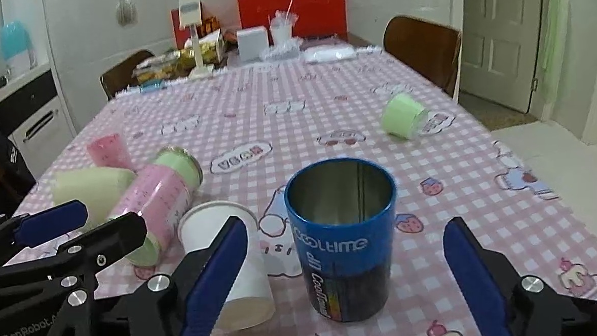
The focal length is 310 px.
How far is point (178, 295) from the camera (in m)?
0.07
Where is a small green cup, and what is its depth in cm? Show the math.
Position in the image: (403, 116)
Edge pixels: (391, 134), (415, 100)
Size in the image = √((415 - 391)² + (134 - 100)²) = 42 px
Physical size ≈ 5.8 cm
Distance from the camera = focal length · physical size / size in the image = 310 · 5.8 / 42 = 42.8 cm
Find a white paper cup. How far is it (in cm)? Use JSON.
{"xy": [248, 304], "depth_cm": 18.9}
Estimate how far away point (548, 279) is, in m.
0.22
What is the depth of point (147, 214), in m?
0.24
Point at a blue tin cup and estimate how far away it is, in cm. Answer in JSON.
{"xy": [341, 203], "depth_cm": 21.2}
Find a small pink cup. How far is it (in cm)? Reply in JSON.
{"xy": [107, 150], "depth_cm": 35.2}
